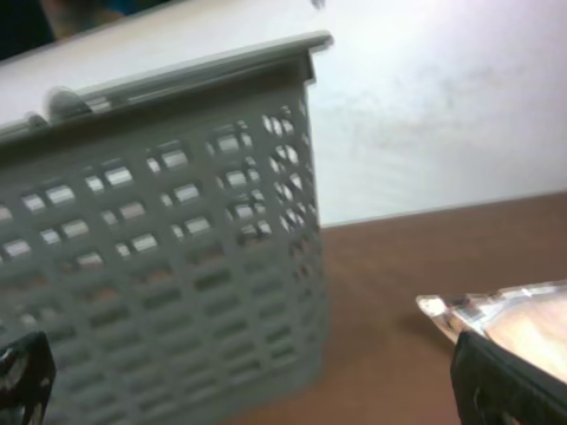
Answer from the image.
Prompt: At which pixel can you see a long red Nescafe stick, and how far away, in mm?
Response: I can't answer that: there isn't a long red Nescafe stick in the photo.

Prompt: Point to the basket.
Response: column 118, row 247

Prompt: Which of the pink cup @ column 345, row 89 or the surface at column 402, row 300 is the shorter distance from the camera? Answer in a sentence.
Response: This photo doesn't show any pink cup.

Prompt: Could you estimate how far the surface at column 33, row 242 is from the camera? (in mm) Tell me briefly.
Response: 204 mm or so.

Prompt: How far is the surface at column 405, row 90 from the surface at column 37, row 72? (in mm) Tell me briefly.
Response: Looks like 583 mm.

